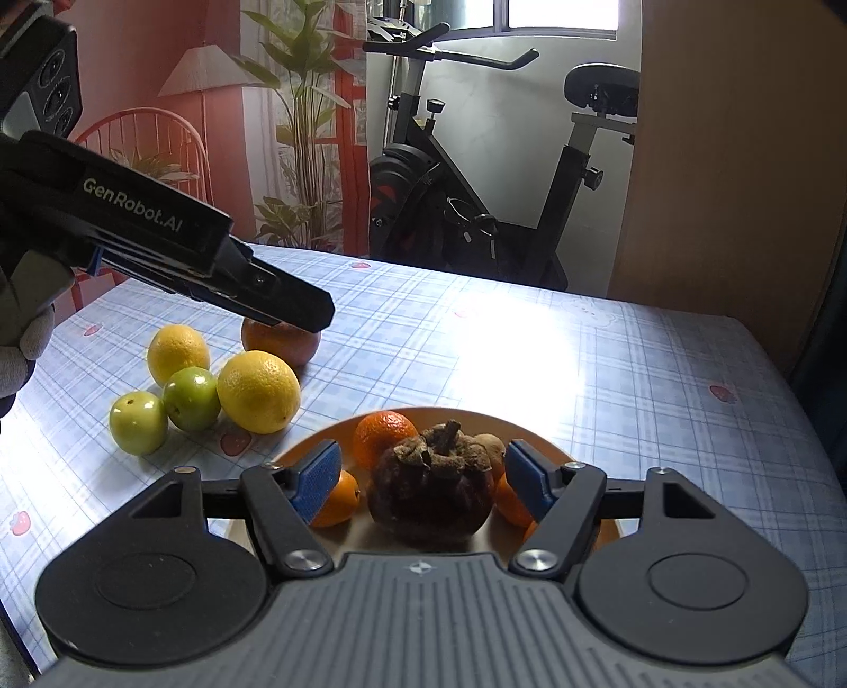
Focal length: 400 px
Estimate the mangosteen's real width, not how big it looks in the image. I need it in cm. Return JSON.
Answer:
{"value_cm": 5.5}
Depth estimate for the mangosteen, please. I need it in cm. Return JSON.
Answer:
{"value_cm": 16.2}
